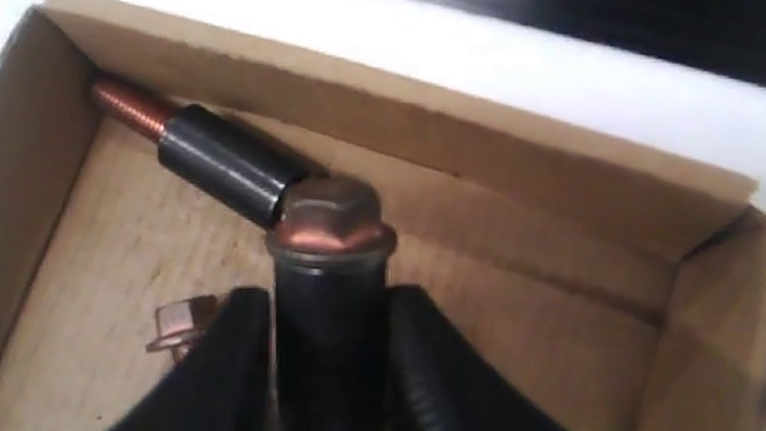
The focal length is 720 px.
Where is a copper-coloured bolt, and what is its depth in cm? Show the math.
Pixel: (184, 321)
Edges: (161, 350), (197, 296)
Size in pixels = √((197 - 161)² + (350 - 296)²) = 65 px
Actual size ≈ 1.5 cm
Depth = focal length × actual size / size in pixels = 720 × 1.5 / 65 = 16.6 cm
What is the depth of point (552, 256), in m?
0.17
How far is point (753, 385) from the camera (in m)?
0.13
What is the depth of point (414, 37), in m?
0.19
